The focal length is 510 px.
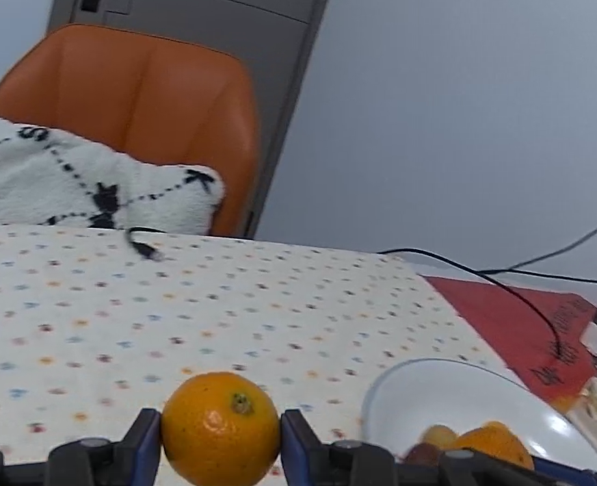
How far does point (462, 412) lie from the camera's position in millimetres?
340

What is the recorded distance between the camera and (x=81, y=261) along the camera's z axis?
0.39 m

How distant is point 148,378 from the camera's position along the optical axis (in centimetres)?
29.3

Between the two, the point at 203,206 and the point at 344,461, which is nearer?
the point at 344,461

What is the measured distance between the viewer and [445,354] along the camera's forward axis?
45.2 cm

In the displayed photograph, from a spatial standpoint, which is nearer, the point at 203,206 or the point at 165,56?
the point at 203,206

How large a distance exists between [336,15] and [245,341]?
157.0 cm

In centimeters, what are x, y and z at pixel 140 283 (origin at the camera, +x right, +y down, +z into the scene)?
(-12.5, 3.1, 39.0)

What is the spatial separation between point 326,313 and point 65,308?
0.713ft

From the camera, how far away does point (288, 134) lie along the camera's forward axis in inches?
73.68

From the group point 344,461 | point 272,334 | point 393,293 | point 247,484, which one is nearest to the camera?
point 344,461

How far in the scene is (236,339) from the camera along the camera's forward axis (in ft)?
1.19

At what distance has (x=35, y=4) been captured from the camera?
4.208ft

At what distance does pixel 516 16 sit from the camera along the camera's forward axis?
1.03m

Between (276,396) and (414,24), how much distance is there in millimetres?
1292

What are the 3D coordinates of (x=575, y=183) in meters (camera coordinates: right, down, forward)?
(0.561, -0.131, 0.914)

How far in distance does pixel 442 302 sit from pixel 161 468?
0.39m

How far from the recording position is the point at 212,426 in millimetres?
131

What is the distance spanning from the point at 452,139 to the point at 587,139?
377mm

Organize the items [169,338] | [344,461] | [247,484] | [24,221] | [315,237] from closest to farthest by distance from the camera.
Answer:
[344,461] → [247,484] → [169,338] → [24,221] → [315,237]

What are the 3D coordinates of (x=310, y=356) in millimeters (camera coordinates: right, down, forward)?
(9, 83, 368)

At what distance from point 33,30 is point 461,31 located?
1.23m

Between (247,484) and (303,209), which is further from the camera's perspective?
(303,209)
